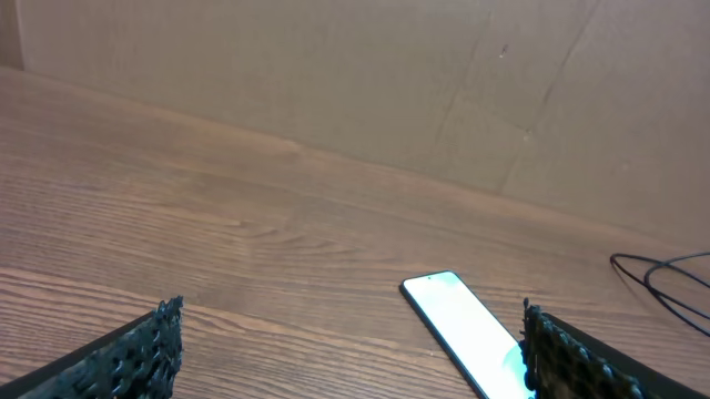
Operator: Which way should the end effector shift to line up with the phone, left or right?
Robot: Right.
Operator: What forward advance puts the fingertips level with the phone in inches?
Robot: 6.3 in.
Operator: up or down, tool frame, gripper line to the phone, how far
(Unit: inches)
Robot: 7.4 in down.
